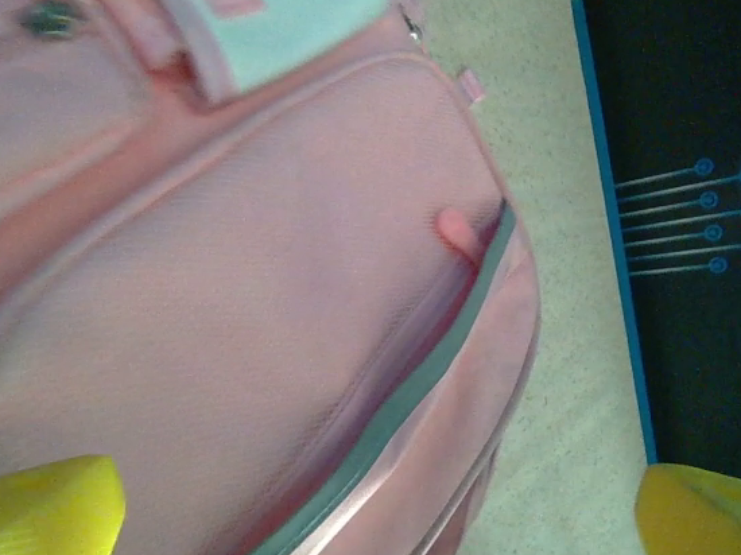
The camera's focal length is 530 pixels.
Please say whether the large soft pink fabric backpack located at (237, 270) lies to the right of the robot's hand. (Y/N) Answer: N
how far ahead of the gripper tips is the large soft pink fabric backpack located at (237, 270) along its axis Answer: around 7.3 cm
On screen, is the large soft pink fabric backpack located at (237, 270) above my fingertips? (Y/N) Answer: Y
